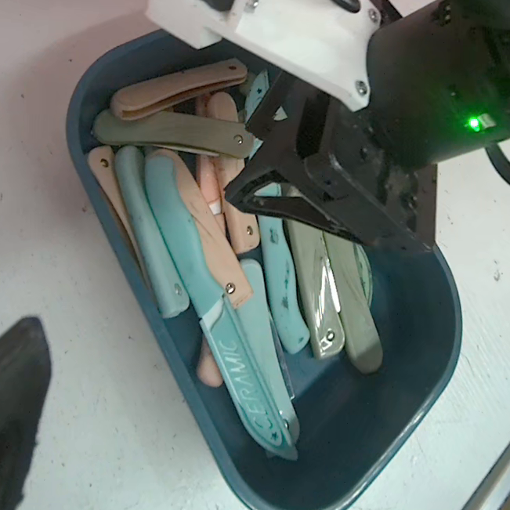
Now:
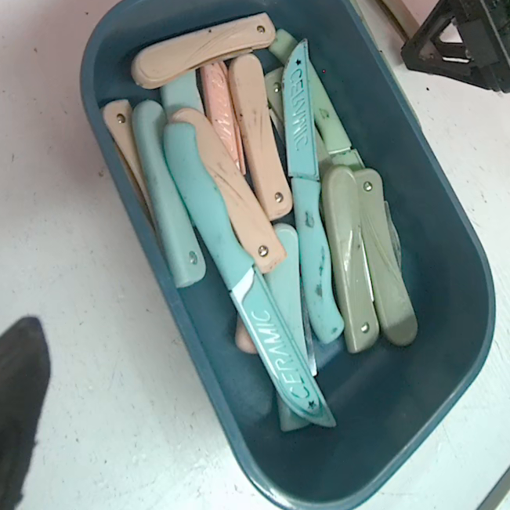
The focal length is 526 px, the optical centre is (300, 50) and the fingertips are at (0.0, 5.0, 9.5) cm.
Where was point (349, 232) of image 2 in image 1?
[315, 262]
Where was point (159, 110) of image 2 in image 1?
[139, 154]
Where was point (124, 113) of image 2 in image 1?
[107, 159]
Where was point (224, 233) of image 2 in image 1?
[198, 267]
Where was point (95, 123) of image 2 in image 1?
[79, 163]
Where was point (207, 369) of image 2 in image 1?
[191, 388]
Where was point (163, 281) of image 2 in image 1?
[148, 311]
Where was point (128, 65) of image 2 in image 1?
[110, 105]
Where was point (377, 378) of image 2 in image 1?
[345, 404]
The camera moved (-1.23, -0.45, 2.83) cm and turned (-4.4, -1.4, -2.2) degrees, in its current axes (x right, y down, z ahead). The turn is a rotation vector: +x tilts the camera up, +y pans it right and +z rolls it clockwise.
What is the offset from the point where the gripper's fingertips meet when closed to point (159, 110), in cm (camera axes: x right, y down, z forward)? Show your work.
Same point in image 1: (139, 154)
Lens distortion: small, but non-square pixels can throw off triangulation
Depth ≈ 29.6 cm
Right of the camera ≈ -8.0 cm
Down from the camera ≈ 3.2 cm
From the fingertips = (right, down, depth) - fingertips = (-8.0, 3.2, 29.6) - (0.0, 5.0, 9.5) = (-8.0, -1.8, 20.1) cm
Between the fingers? no
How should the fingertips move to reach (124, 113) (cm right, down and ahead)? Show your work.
Same point in image 1: (107, 159)
Lens distortion: small, but non-square pixels can throw off triangulation
Depth ≈ 29.1 cm
Right of the camera ≈ -9.8 cm
Down from the camera ≈ 3.3 cm
From the fingertips = (right, down, depth) - fingertips = (-9.8, 3.3, 29.1) - (0.0, 5.0, 9.5) = (-9.8, -1.7, 19.6) cm
Between the fingers? no
